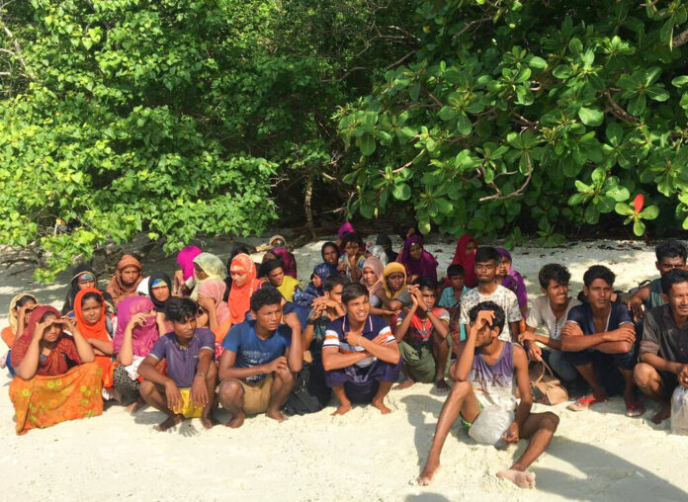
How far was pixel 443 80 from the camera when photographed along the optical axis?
5.29 m

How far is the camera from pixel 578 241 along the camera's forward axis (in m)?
10.4

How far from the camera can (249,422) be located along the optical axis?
4.95 meters

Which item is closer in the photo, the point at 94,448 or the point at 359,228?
the point at 94,448

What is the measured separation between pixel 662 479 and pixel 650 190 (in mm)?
5213

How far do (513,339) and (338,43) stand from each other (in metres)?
6.23

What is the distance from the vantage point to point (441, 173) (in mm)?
4734

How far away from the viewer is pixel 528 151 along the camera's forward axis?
4.59m

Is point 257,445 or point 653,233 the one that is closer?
point 257,445

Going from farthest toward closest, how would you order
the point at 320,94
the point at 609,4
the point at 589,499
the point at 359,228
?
the point at 359,228
the point at 320,94
the point at 609,4
the point at 589,499

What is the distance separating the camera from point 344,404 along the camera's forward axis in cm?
502

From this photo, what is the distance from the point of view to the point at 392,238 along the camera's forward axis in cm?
1177

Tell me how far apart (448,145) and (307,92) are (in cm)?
464

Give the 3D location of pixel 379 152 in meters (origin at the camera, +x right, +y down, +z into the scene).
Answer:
(0.45, -1.27, 8.45)

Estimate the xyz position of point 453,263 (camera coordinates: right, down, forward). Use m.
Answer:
(1.08, 0.12, 6.50)

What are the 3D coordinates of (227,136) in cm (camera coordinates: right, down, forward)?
(-158, -155, 891)

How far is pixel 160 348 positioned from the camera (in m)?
4.90

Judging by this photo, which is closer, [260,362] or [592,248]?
[260,362]

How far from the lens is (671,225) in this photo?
9.41 m

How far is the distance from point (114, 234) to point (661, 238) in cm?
795

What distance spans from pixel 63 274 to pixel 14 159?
13.8 feet

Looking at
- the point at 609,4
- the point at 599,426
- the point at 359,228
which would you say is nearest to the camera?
the point at 599,426

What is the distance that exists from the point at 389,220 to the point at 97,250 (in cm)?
550
